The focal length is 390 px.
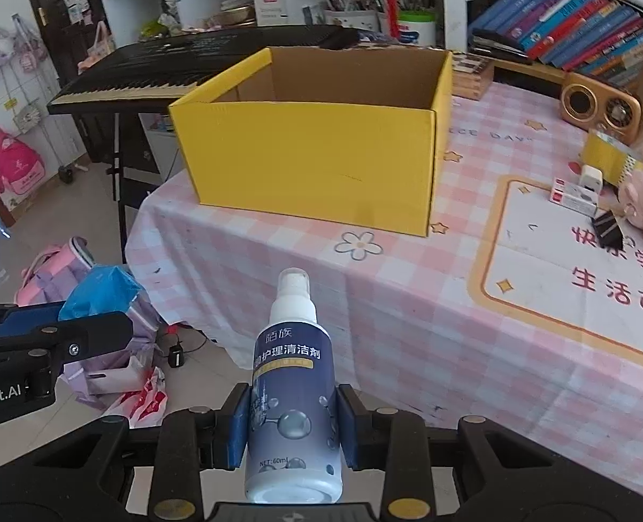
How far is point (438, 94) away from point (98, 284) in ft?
0.92

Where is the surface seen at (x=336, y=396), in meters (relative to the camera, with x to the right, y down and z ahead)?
(0.005, 0.045, 0.129)

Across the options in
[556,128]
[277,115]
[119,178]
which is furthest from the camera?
[119,178]

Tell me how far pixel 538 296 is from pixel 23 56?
2694mm

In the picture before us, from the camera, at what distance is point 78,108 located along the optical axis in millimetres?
924

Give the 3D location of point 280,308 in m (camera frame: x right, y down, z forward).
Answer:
(-0.017, 0.019, 0.162)

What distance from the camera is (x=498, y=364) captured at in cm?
28.7

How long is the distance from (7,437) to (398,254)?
1464mm

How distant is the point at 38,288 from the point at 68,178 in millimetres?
1723

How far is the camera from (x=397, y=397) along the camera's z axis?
409 mm

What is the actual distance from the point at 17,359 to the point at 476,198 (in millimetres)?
400

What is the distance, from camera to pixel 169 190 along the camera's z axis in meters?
0.45

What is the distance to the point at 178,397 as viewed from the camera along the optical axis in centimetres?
106.7

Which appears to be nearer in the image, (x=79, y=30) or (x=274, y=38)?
(x=274, y=38)

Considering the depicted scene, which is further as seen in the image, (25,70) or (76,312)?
(25,70)

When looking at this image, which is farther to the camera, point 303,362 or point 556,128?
point 556,128

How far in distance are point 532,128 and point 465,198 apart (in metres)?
0.25

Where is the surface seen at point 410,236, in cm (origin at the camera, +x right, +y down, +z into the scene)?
(7.9, -2.2, 35.1)

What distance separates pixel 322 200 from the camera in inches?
14.08

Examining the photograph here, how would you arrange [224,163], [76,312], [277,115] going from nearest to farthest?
1. [76,312]
2. [277,115]
3. [224,163]

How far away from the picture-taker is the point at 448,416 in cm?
37.6

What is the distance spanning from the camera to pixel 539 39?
634 millimetres

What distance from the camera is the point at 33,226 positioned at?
1.91 meters
